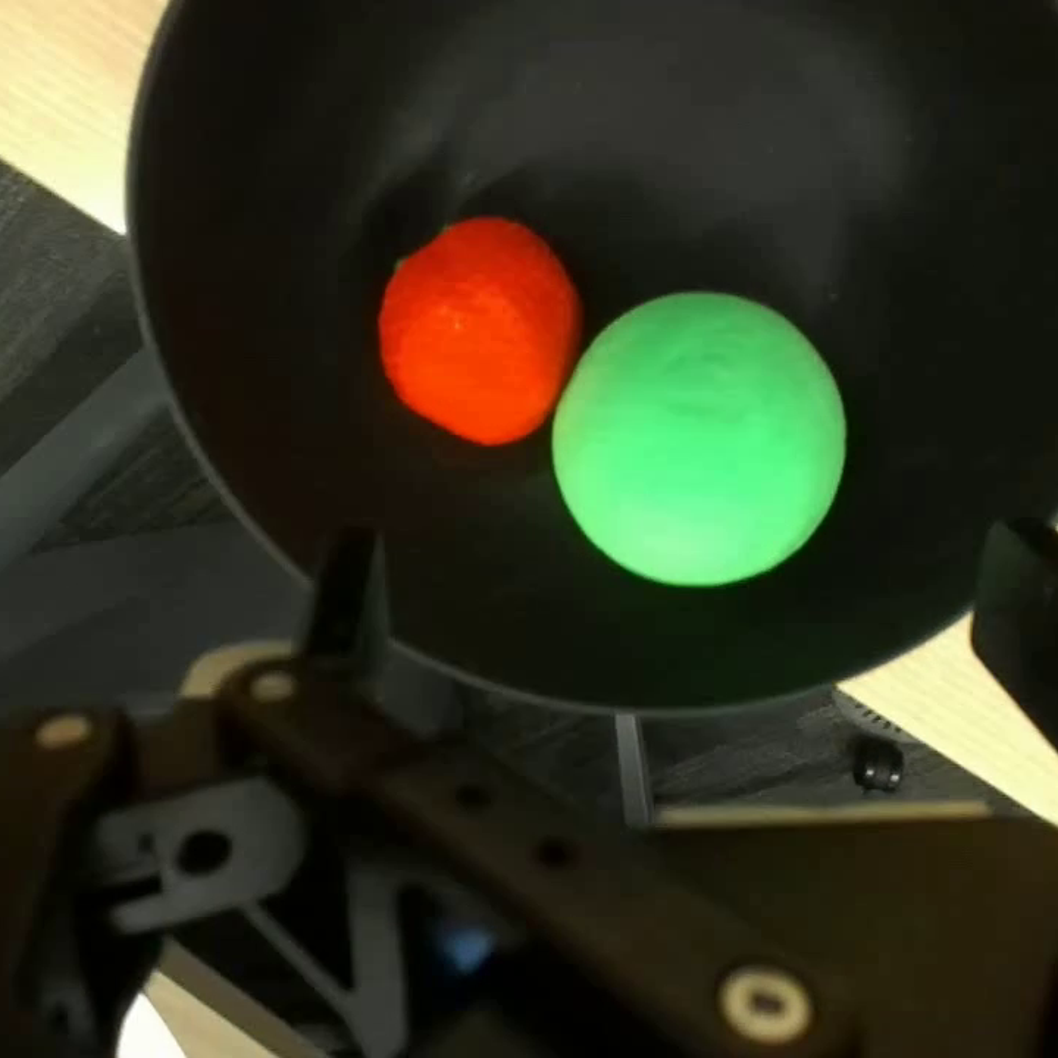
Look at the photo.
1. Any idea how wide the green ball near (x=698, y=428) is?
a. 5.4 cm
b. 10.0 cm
a
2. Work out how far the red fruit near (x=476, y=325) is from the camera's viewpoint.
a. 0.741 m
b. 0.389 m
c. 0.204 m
c
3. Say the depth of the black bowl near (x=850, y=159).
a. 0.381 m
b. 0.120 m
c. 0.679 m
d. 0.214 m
d
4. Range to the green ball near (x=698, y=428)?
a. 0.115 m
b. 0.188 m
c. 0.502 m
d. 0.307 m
b
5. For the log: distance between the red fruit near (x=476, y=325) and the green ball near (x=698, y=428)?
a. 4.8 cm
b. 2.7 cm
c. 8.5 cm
a
